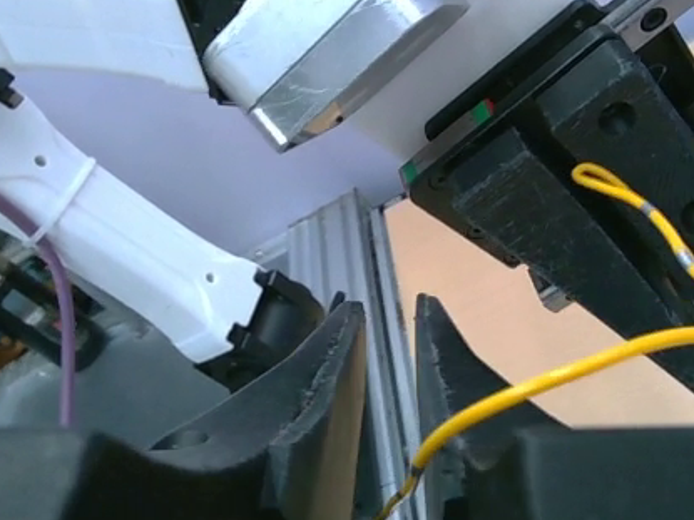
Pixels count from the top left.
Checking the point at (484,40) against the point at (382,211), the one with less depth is the point at (484,40).
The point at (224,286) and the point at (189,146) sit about 325 mm from each other.
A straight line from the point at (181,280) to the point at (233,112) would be 321 mm long.
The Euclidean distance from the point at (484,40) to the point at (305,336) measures 79 mm.
